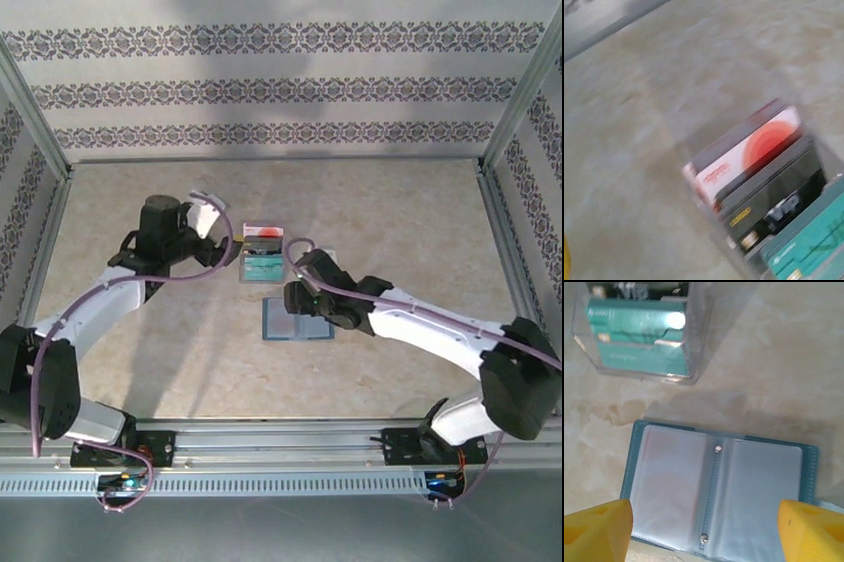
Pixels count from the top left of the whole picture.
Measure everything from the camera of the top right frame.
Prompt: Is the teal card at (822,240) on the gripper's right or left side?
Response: Going by the photo, right.

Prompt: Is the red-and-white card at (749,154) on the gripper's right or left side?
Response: Going by the photo, right.

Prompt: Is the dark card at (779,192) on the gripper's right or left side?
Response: Going by the photo, right.

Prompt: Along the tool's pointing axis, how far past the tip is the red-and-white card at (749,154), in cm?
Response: Something like 14.1 cm.

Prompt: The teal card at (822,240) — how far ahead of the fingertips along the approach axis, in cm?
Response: Looks like 10.9 cm.

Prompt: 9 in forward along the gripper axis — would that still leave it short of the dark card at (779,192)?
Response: no

